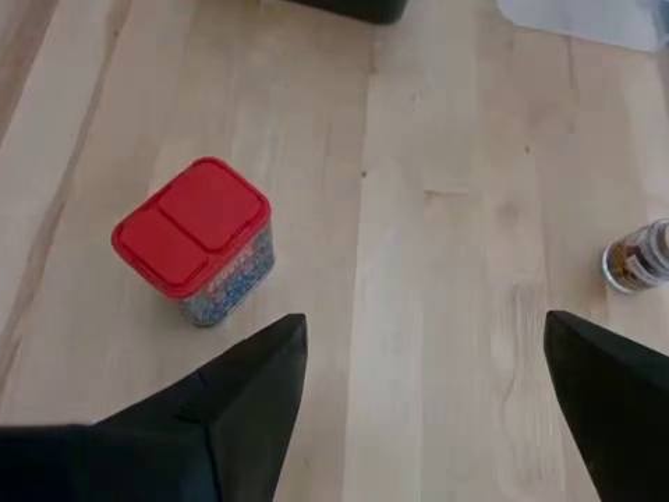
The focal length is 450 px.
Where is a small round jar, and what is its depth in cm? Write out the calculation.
Pixel: (651, 257)
Endpoints: (638, 228), (662, 283)
Size in the image = sqrt((662 - 638)**2 + (283 - 228)**2) = 60 px
Real size ~ 4.0 cm
Depth = focal length * real size / size in the image = 450 * 4.0 / 60 = 30.0 cm
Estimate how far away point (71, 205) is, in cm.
28.1
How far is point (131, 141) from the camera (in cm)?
30.3
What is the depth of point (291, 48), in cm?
35.5
